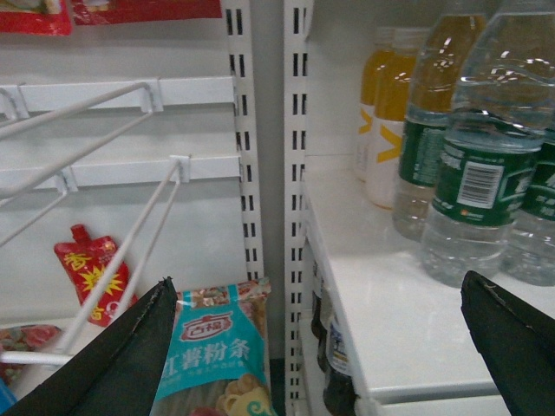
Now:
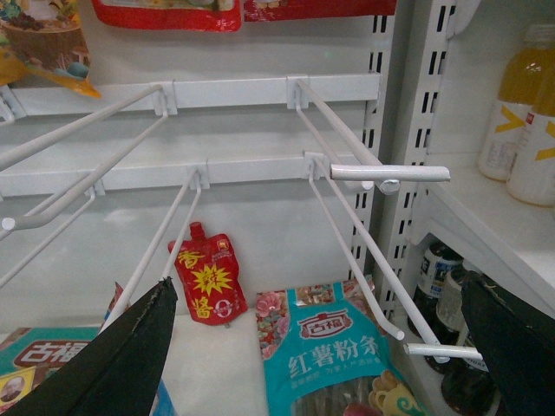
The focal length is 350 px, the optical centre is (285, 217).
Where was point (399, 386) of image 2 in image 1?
[255, 390]
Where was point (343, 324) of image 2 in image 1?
[222, 327]
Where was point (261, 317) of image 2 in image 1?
hidden
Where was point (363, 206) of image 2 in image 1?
[251, 209]
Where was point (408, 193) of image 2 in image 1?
[294, 195]
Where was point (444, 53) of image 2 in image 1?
[305, 55]
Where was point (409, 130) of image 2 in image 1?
[284, 132]
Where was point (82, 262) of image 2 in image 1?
out of view
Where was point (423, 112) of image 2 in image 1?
[295, 114]
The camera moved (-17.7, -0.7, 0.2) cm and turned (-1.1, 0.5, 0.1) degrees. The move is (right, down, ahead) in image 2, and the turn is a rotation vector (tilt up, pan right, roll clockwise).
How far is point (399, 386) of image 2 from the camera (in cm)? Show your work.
In image 1: (255, 390)
Lens distortion: small
Corrected for the turn = (255, 390) rotated by (1.1, -0.5, -0.1) degrees = (253, 382)
Parallax in x = 253 − 399 = -146 px
Pixels from centre = 253 − 285 = -32 px
Depth = (focal length × move right − pixels from centre × move ahead) / parallax = (350 × (-17.7) − (-32) × 0.2) / (-146) = (-6195 − (-6.4)) / (-146) = -6188.6 / (-146) = 42.4 cm
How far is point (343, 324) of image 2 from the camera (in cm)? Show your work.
In image 1: (222, 327)
Lens distortion: small
Corrected for the turn = (222, 327) rotated by (1.1, -0.5, -0.1) degrees = (219, 320)
Parallax in x = 219 − 343 = -124 px
Pixels from centre = 219 − 285 = -66 px
Depth = (focal length × move right − pixels from centre × move ahead) / parallax = (350 × (-17.7) − (-66) × 0.2) / (-124) = (-6195 − (-13.2)) / (-124) = -6181.8 / (-124) = 49.9 cm
